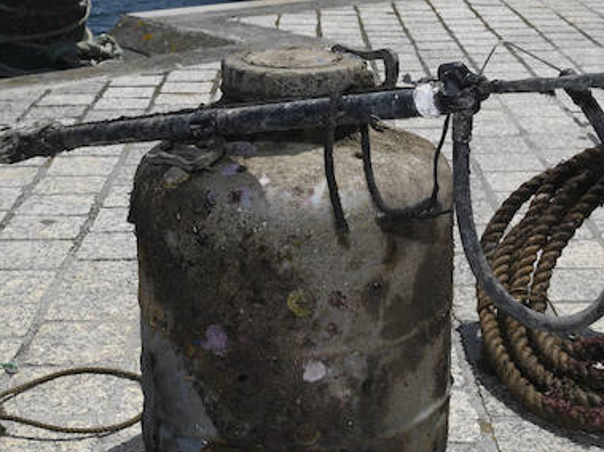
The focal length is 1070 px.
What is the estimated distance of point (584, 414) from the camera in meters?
3.76

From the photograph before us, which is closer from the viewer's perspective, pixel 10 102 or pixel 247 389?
pixel 247 389

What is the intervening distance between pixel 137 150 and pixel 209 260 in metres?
3.84

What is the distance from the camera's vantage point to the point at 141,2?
27269 mm

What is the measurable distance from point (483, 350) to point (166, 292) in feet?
5.05

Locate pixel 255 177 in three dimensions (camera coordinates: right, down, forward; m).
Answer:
(-0.13, -0.14, 3.05)

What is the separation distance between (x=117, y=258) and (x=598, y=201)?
2.30 m

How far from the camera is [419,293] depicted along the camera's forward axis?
3.23 meters

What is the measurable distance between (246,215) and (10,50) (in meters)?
7.59

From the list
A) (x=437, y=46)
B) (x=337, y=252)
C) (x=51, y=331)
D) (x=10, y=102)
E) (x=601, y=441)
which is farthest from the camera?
(x=437, y=46)

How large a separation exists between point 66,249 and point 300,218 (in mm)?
2661

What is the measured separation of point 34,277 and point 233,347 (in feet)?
7.17

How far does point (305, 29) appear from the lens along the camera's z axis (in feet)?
33.4

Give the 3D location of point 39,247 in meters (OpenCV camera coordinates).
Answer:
(-1.31, 0.10, 5.39)

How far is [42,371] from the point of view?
4251mm

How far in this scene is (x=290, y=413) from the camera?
3186 millimetres

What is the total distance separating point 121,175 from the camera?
6387 millimetres

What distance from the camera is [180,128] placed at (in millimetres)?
3198

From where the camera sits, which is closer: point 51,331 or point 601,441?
point 601,441

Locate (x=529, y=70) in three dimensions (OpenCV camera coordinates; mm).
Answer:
(1858, -1266, 8652)

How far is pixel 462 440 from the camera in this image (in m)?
3.78

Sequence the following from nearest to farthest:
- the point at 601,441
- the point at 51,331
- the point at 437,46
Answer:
1. the point at 601,441
2. the point at 51,331
3. the point at 437,46

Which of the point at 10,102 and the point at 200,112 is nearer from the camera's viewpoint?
the point at 200,112
